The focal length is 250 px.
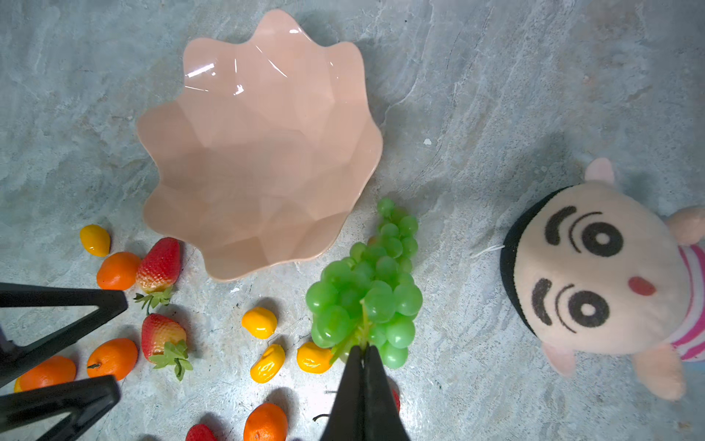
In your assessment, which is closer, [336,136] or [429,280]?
[429,280]

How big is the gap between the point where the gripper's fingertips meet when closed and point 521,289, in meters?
0.149

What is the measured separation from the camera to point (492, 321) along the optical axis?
249 millimetres

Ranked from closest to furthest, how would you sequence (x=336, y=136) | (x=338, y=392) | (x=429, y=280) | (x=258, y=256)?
(x=338, y=392) < (x=258, y=256) < (x=429, y=280) < (x=336, y=136)

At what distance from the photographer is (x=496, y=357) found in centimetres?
24.4

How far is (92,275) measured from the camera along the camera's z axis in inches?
12.23

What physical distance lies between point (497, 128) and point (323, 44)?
0.771ft

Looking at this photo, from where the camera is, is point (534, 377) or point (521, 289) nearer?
point (521, 289)

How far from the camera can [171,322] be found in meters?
0.272

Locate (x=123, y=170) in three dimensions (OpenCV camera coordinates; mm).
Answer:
(-312, -59, 327)

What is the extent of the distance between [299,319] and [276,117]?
0.736 ft

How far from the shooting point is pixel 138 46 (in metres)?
0.356

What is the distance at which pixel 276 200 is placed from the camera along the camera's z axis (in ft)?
0.937

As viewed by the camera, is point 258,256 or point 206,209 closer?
point 258,256

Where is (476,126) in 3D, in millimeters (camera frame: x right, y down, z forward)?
(133, -96, 280)

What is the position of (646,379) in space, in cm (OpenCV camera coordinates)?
(21.8, 11.4, 18.7)

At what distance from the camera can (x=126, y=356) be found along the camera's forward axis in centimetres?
27.7

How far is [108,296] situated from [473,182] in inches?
13.29

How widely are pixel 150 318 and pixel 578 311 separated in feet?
1.294

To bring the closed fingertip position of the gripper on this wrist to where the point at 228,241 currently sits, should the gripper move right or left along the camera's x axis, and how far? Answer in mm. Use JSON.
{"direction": "left", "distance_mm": 134}

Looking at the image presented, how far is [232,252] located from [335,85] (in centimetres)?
19.0

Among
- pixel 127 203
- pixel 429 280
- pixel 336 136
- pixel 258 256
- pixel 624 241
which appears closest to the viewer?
pixel 624 241

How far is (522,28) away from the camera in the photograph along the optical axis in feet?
0.956

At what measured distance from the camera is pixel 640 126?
26.0cm

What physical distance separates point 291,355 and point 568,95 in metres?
0.404

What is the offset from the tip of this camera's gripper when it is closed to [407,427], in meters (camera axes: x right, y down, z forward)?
(0.048, 0.142, 0.149)

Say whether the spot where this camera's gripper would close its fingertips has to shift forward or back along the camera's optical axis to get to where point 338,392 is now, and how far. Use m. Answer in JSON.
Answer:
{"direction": "back", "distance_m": 0.023}
